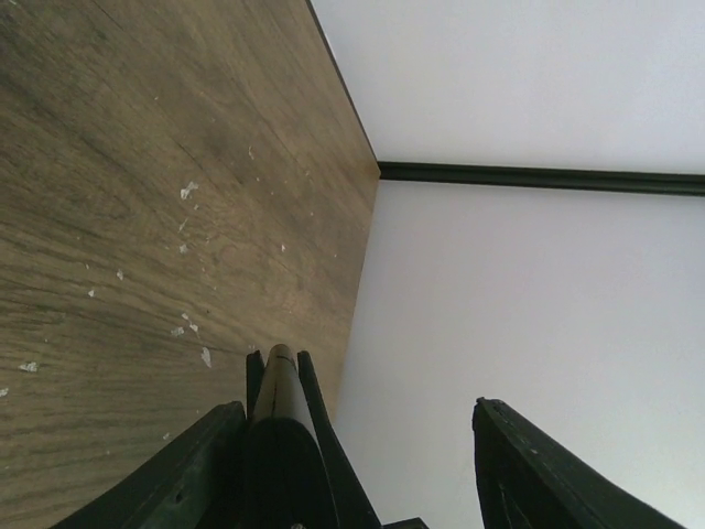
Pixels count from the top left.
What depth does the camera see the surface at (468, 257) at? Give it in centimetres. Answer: 82.1 centimetres.
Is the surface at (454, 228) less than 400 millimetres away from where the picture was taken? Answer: No.
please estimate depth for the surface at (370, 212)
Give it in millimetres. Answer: 832 millimetres.
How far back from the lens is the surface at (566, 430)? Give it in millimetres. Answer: 697 millimetres.
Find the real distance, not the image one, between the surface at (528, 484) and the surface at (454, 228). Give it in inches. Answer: 31.6 inches.
